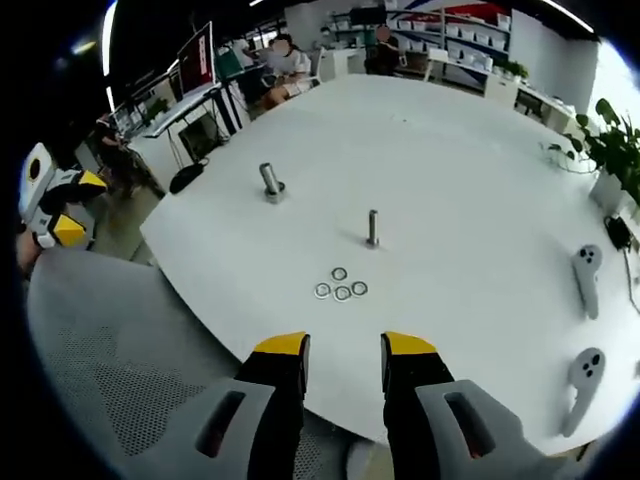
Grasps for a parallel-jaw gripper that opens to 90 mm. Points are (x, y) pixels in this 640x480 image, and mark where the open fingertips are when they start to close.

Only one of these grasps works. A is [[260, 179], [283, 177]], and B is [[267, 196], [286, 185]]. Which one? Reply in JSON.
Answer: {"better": "A", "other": "misses"}

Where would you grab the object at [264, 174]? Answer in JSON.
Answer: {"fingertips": [[258, 187], [283, 174]]}

